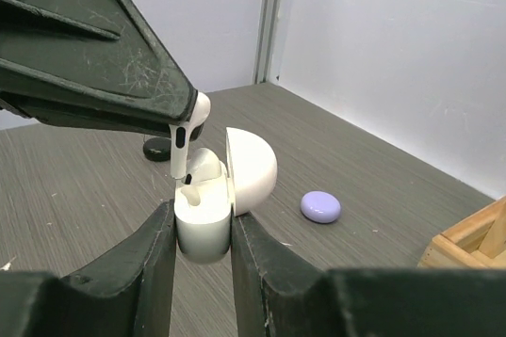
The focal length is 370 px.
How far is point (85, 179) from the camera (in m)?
0.504
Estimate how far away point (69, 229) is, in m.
0.422
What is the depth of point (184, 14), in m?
0.733
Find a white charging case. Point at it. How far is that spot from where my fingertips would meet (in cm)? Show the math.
Where the fingertips would meet: at (203, 212), depth: about 14.9 cm
White charging case: at (219, 194), depth: about 13.1 cm
Forward = object depth - fingertip depth = 13.1 - 14.9 = -1.8 cm
Right of the fingertips: about 0.6 cm
Down from the fingertips: about -0.9 cm
Straight-line distance = sqrt(forward^2 + right^2 + down^2) = sqrt((-1.8)^2 + 0.6^2 + (-0.9)^2) = 2.1 cm
